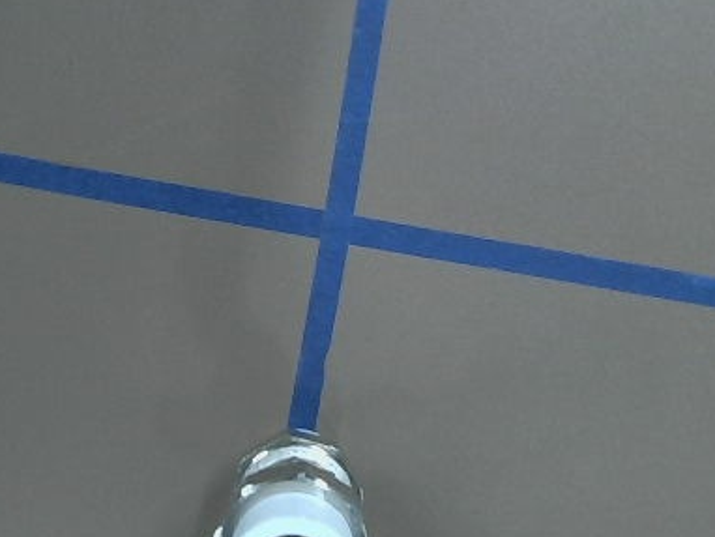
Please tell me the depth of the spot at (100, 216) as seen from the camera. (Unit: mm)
Its depth is about 291 millimetres.
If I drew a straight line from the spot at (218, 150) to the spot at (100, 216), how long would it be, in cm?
I get 4.6 centimetres.
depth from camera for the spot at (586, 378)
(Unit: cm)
It's about 30.2 centimetres away.
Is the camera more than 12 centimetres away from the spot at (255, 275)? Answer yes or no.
yes
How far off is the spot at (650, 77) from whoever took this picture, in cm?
The depth is 30.0 centimetres.
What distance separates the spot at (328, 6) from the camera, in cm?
I'd estimate 29.3 centimetres.
